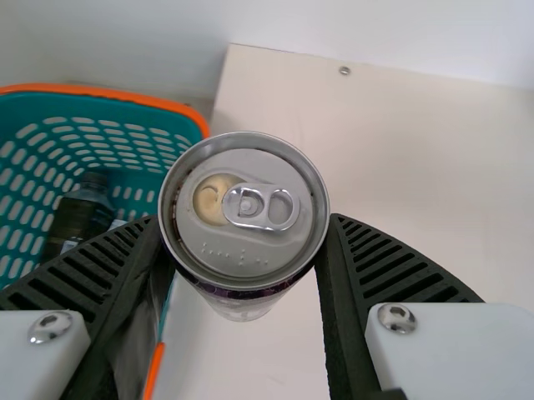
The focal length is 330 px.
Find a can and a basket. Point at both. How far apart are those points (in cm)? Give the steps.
Can: pixel (244, 204), depth ≈ 10.9 cm
Basket: pixel (63, 131), depth ≈ 43.7 cm
Gap across the image ≈ 28.2 cm
Depth gap = 43.7 - 10.9 = 32.8 cm
Straight-line distance = sqrt(gap across the image^2 + depth gap^2) = sqrt(28.2^2 + 32.8^2) = 43.3 cm
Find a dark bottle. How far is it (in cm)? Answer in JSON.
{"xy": [84, 212], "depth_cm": 45.2}
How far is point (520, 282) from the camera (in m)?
0.378
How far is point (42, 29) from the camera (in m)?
0.489
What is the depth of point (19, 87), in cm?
37.0
